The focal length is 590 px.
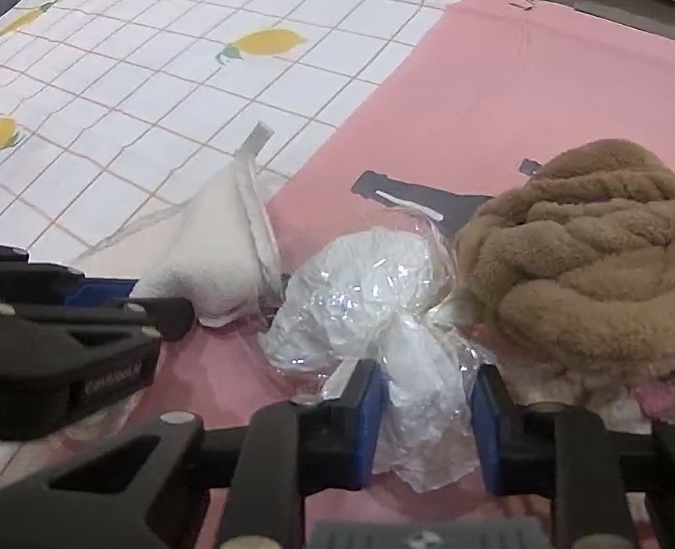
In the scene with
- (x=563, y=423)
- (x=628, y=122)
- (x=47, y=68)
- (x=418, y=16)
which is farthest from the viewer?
(x=47, y=68)

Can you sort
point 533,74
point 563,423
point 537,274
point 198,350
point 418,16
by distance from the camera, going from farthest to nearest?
point 418,16 → point 533,74 → point 198,350 → point 537,274 → point 563,423

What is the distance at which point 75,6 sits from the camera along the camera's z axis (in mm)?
529

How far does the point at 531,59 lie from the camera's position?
0.365 meters

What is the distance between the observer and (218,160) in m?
0.347

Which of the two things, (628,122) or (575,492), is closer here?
(575,492)

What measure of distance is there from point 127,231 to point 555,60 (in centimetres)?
28.8

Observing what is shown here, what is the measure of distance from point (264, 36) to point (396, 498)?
0.350 metres

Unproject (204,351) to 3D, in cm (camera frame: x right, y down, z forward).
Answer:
(-6.1, 3.5, 26.8)

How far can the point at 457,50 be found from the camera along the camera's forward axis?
38.0 cm

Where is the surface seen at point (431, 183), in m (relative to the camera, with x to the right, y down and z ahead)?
(0.049, -0.048, 0.313)

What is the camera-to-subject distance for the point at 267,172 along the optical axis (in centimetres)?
33.6

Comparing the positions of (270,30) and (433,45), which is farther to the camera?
(270,30)

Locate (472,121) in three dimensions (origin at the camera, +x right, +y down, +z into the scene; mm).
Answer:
(78, -89, 338)

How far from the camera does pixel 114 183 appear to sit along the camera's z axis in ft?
1.145

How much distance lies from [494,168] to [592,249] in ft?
0.535

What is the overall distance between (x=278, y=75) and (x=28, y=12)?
372 millimetres

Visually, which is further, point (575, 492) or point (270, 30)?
point (270, 30)

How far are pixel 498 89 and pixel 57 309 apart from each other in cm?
28.6

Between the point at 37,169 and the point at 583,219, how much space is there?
351 mm

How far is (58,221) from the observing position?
33.8cm

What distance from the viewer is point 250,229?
255 millimetres

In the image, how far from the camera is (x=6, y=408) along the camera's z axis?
0.129 metres
